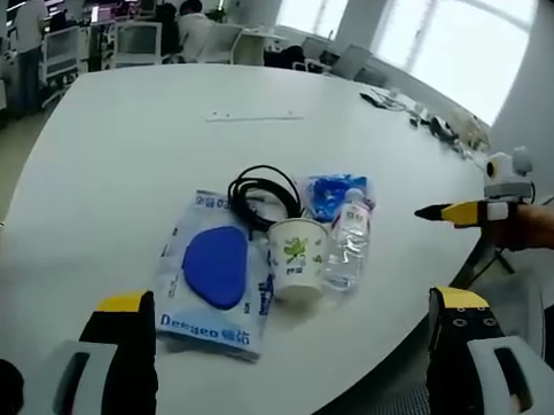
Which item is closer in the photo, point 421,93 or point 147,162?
point 147,162

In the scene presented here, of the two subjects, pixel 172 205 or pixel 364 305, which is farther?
pixel 172 205

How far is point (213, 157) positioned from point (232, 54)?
2.231 meters

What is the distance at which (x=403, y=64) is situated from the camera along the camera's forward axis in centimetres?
212.4

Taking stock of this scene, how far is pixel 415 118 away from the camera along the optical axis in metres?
1.153

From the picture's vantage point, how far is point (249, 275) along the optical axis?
27.8 cm

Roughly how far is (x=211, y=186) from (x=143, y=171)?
12.4 cm

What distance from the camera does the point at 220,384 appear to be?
18.5 cm

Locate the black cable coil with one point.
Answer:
[263, 192]

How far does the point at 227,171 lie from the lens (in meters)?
0.416

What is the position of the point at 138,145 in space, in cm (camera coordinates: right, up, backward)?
(-27.4, 11.8, -41.0)

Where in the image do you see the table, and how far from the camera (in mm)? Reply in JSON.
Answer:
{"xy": [123, 148], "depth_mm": 392}

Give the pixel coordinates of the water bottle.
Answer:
(348, 241)

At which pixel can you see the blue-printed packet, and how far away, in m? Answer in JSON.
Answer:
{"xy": [216, 274], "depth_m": 0.261}

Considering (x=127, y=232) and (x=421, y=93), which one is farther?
(x=421, y=93)

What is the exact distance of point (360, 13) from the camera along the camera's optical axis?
7.288ft

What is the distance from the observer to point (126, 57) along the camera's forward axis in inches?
59.94

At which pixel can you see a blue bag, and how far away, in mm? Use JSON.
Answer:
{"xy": [329, 192], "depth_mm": 402}

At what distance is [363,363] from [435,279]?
21.4cm

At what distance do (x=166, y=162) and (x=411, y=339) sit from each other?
19.22 inches

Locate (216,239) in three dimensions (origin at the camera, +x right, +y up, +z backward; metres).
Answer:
(-0.076, -0.040, -0.296)

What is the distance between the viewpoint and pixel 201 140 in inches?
18.44

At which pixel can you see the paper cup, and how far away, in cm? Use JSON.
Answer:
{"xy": [298, 257], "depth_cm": 25.3}
